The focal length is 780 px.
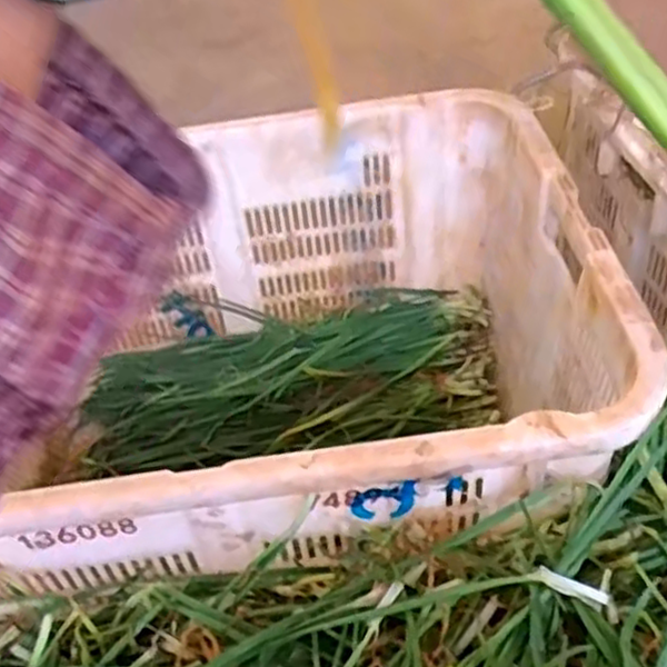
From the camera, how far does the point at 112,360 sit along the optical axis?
0.999 m

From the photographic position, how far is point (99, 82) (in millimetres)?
223

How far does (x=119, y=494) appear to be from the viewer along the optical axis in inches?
20.17

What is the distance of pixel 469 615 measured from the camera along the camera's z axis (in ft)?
1.713

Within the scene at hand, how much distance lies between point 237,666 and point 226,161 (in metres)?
0.530

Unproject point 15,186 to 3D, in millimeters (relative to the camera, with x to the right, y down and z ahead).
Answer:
(-71, -33, 175)

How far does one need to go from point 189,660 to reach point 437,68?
1.358 meters

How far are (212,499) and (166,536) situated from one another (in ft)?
0.286

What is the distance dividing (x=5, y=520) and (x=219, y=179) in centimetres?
46.4

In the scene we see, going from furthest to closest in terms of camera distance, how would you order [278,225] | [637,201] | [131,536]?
[278,225]
[637,201]
[131,536]

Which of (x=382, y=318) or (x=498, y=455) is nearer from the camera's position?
(x=498, y=455)

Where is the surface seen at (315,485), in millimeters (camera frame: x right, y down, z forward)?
(-12, 101, 520)

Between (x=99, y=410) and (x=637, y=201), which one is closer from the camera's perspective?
(x=637, y=201)

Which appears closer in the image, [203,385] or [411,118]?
[411,118]

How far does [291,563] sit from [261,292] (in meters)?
0.436

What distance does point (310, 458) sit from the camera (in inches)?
20.38

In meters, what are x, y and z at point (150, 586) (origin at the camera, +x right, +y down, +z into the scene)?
(-0.139, 0.193, 0.588)

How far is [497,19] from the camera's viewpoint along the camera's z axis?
1604 mm

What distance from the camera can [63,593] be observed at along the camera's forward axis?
1.992 feet

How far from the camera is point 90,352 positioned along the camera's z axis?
22.8 cm

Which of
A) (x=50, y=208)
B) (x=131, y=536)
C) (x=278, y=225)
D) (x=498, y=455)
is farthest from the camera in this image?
(x=278, y=225)

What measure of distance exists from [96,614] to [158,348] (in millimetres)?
457

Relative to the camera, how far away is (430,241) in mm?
935
